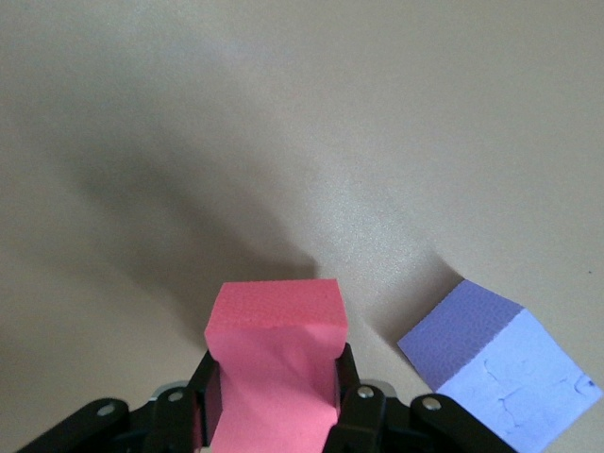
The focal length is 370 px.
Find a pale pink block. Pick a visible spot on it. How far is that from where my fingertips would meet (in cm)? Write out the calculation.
Where the fingertips would meet: pixel (279, 361), depth ≈ 16.4 cm
Pale pink block: pixel (276, 334), depth ≈ 13.5 cm
Ahead = object depth - fingertip depth = 13.5 - 16.4 = -2.9 cm
Right of the fingertips ≈ 0.0 cm
Down from the fingertips ≈ -2.0 cm
Distance = √(ahead² + right² + down²) = √((-2.9)² + 0.0² + (-2.0)²) = 3.5 cm
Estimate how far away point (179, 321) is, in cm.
21.6
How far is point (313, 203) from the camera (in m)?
0.214
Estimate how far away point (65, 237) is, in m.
0.206
